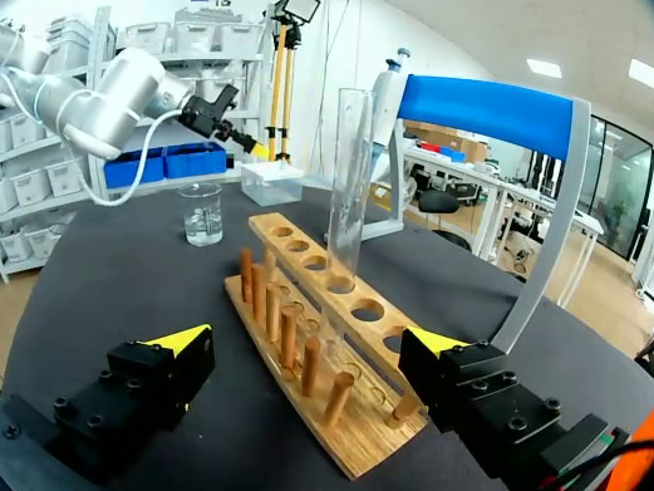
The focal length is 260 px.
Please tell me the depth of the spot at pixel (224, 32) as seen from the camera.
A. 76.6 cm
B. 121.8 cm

B

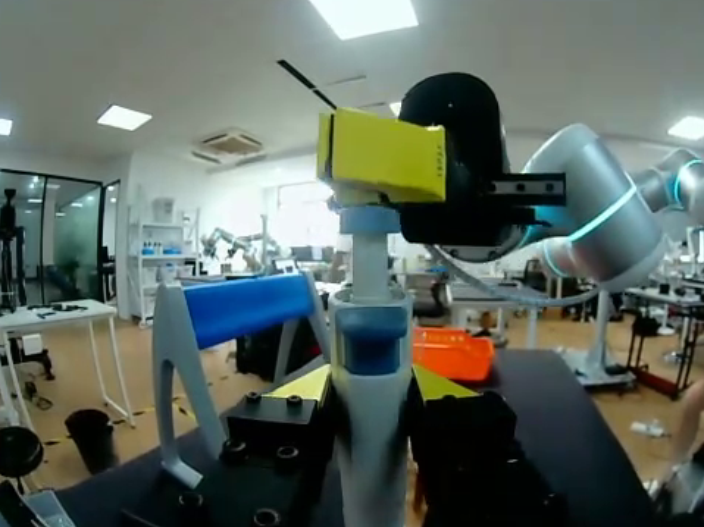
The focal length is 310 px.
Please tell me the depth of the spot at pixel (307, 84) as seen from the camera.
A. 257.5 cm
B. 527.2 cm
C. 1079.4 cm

A

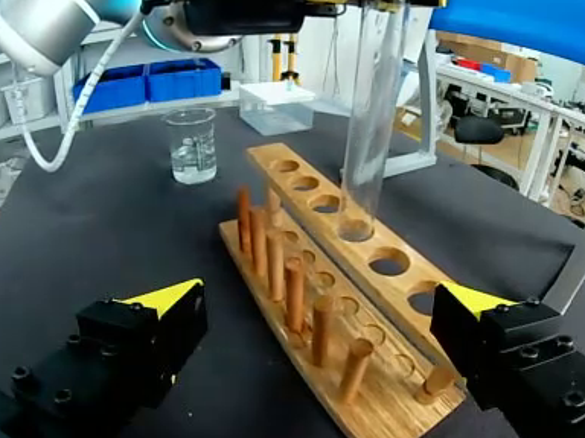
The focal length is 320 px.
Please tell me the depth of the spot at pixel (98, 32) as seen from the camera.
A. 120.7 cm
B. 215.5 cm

A

